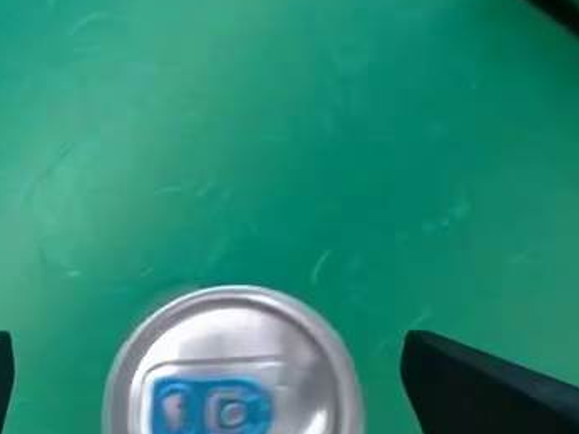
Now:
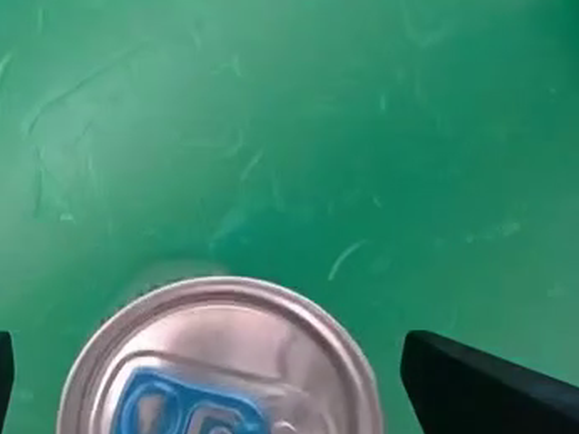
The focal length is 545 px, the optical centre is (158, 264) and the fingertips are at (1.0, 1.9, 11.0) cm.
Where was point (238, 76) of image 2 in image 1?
[197, 124]
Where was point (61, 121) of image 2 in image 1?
[51, 190]
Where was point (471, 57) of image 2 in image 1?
[395, 71]
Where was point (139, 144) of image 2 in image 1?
[123, 198]
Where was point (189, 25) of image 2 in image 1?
[147, 89]
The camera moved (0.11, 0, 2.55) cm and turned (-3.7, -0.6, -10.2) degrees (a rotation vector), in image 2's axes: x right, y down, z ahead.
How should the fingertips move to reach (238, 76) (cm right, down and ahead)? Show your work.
Same point in image 1: (197, 124)
Lens distortion: small
Corrected for the turn = (197, 124) rotated by (3.7, 0.6, 10.2) degrees = (231, 96)
Disparity in y = 96 - 76 = 20 px
Pixels from centre = 96 - 264 = -168 px
Depth = (focal length * move down - pixels from centre * move ahead) / disparity = (545 * 0 - (-168) * 2.55) / 20 = (0 - (-428.4)) / 20 = 428.4 / 20 = 21.4 cm
Right of the camera = (x - centre x) * depth / focal length = (238 - 158) * 21.4 / 545 = 3.1 cm
Down from the camera = (y - centre y) * depth / focal length = (76 - 264) * 21.4 / 545 = -7.4 cm
From the fingertips = (right, down, depth) - fingertips = (3.1, -7.4, 21.4) - (1.0, 1.9, 11.0) = (2.1, -9.3, 10.4) cm
Would closing now pinch that exact spot? no
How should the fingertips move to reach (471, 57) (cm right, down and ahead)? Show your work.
Same point in image 1: (395, 71)
Lens distortion: small
Corrected for the turn = (395, 71) rotated by (3.7, 0.6, 10.2) degrees = (442, 77)
Disparity in x = 442 - 471 = -29 px
Pixels from centre = 442 - 158 = 284 px
Depth = (focal length * move right - pixels from centre * move ahead) / disparity = (545 * 0.11 - 284 * 2.55) / (-29) = (59.95 - 724.2) / (-29) = -664.25 / (-29) = 22.9 cm
Right of the camera ~ 13.3 cm
Down from the camera ~ -8.8 cm
From the fingertips = (right, down, depth) - fingertips = (13.3, -8.8, 22.9) - (1.0, 1.9, 11.0) = (12.3, -10.7, 11.9) cm
Would closing now pinch that exact spot? no
